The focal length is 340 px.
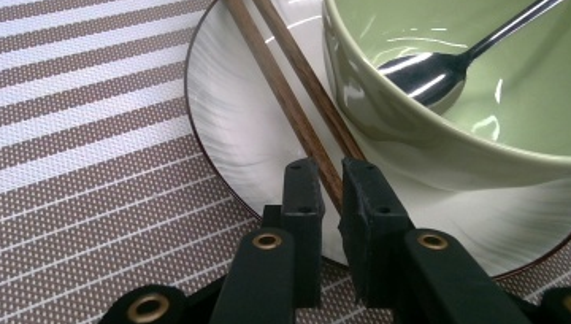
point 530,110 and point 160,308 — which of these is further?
point 530,110

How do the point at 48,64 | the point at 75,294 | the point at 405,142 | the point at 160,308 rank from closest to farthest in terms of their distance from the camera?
the point at 160,308 < the point at 405,142 < the point at 75,294 < the point at 48,64

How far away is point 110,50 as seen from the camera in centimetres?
18.5

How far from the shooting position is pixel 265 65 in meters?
0.137

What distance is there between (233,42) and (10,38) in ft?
0.392

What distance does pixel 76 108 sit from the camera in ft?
0.548

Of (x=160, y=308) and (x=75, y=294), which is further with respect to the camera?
(x=75, y=294)

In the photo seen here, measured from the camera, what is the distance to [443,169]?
10.9 centimetres

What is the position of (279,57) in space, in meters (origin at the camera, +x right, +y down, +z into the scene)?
(-0.003, -0.052, 0.172)

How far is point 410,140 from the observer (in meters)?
0.104

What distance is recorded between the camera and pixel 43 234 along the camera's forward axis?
0.456 feet

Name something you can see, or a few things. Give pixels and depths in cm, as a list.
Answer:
- brown chopsticks (295, 110): 12.9 cm
- green bowl (506, 80): 16.3 cm
- white plate (229, 127): 15.1 cm

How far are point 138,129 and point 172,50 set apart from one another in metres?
0.052

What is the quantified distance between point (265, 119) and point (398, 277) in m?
0.105

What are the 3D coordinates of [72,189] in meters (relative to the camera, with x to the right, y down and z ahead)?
(-0.091, 0.012, 0.148)

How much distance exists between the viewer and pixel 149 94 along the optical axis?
0.174 m

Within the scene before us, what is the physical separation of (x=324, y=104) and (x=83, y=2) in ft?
0.554

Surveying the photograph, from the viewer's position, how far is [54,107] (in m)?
0.167
